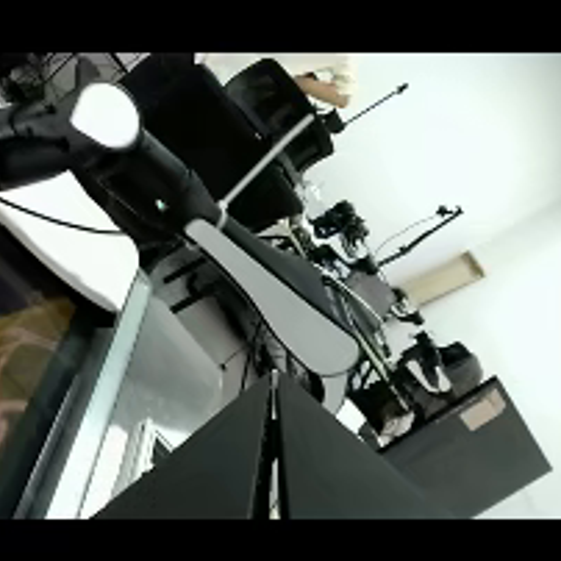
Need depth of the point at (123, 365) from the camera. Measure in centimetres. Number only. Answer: 101.2
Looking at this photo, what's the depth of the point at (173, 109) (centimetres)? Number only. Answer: 155.6
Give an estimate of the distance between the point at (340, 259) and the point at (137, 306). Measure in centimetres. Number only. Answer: 196.0
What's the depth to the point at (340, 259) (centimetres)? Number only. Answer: 305.3
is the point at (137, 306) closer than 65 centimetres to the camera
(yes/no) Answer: no
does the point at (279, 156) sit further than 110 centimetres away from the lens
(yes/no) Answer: yes
